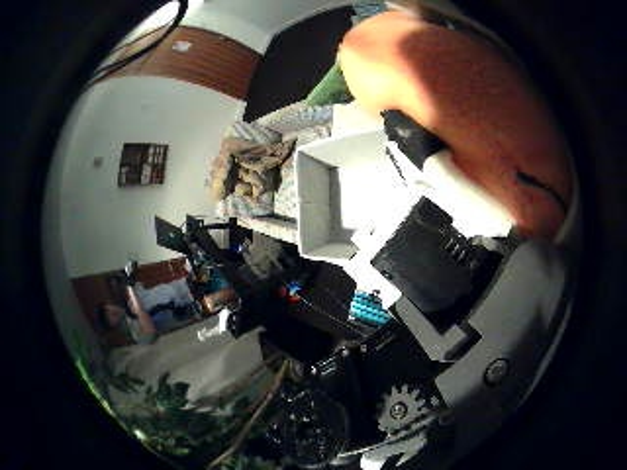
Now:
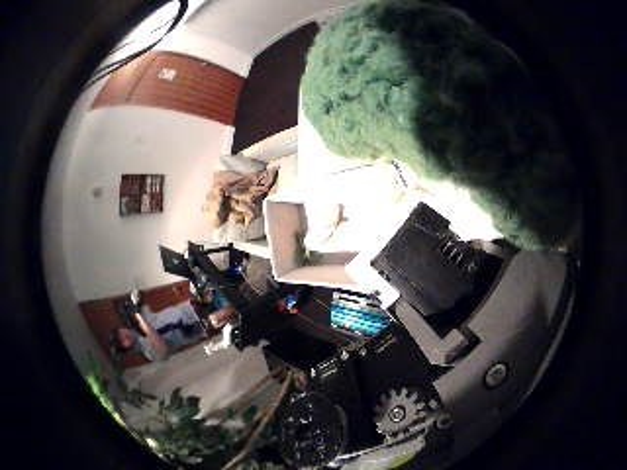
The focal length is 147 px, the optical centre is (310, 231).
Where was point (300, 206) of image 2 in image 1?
[333, 170]
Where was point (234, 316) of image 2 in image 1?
[233, 300]
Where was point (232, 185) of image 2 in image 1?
[243, 153]
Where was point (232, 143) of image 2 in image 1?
[244, 114]
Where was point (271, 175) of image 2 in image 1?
[287, 146]
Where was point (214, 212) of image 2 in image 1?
[220, 181]
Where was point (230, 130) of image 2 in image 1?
[241, 104]
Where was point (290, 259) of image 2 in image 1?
[319, 231]
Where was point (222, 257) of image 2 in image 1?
[222, 234]
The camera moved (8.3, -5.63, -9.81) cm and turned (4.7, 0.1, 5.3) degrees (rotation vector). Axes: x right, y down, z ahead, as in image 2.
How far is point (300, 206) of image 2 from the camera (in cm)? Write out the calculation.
In image 1: (333, 170)
Lens distortion: small
Corrected for the turn = (333, 170) rotated by (-4.7, -0.1, -5.3) degrees = (327, 182)
Parallax in x = 327 - 300 = 27 px
Pixels from centre = 327 - 310 = 17 px
Depth = (focal length * move right - pixels from centre * move ahead) / parallax = (147 * 8.3 - 17 * (-9.81)) / 27 = (1220.1 - (-166.77)) / 27 = 1386.87 / 27 = 51.4 cm
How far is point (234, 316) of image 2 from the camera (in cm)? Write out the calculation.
In image 1: (233, 300)
Lens distortion: too large to triangulate
Depth: about 72.2 cm
